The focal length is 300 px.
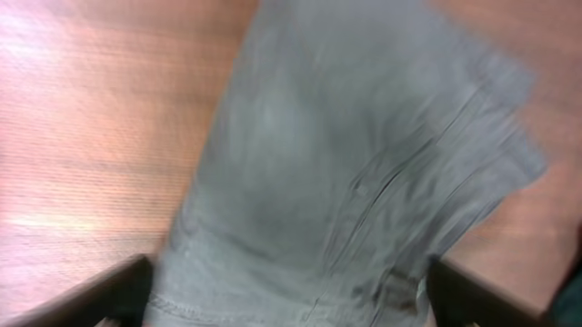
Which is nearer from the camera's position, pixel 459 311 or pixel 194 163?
pixel 459 311

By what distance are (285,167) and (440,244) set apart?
0.670 ft

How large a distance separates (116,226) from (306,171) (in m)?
0.15

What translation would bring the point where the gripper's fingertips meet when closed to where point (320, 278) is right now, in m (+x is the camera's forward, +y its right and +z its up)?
(0.186, 0.028, -0.075)

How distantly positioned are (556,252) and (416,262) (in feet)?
0.78

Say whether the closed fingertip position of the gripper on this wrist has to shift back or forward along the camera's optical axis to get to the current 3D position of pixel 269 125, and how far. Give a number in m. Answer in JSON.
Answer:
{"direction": "forward", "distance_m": 0.128}

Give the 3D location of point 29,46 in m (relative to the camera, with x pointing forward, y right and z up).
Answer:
(0.170, -0.153, 0.069)

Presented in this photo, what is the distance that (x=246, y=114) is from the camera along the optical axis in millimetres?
216

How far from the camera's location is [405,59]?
0.24 m

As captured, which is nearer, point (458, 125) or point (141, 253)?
point (141, 253)

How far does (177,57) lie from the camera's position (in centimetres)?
19.4

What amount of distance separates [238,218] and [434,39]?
217mm

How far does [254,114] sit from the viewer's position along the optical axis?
0.714 feet

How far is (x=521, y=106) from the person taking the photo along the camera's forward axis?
0.29 m

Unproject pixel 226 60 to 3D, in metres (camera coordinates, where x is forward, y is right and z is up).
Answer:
(0.202, -0.045, 0.072)

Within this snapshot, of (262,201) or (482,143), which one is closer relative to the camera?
(262,201)

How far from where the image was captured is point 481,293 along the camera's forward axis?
0.07 m

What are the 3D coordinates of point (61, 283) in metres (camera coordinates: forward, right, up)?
(0.215, -0.170, -0.088)

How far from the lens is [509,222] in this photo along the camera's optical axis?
13.57 inches

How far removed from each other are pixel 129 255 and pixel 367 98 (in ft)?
0.74

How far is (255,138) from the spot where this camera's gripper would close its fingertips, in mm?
141

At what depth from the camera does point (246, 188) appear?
0.23m

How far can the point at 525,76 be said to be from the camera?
0.924ft

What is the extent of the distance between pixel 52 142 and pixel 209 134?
0.10m

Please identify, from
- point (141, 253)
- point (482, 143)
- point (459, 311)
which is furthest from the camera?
point (482, 143)

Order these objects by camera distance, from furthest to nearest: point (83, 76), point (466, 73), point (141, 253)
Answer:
point (466, 73) → point (141, 253) → point (83, 76)

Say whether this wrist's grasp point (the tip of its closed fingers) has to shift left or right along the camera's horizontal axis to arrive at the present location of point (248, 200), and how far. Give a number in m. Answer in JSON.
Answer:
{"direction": "left", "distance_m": 0.034}
